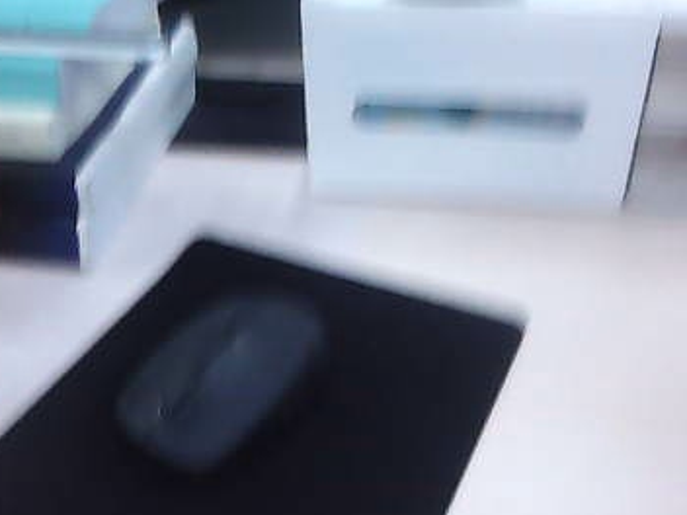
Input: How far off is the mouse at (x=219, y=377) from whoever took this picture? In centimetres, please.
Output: The depth is 36 centimetres.
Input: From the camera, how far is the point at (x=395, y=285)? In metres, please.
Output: That's 0.45 metres.
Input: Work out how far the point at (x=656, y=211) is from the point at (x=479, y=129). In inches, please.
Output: Approximately 4 inches.
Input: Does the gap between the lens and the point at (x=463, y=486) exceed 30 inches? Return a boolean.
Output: False
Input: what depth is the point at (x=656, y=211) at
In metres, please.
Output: 0.50 metres, roughly.
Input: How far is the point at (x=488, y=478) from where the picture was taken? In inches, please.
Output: 14 inches or so.
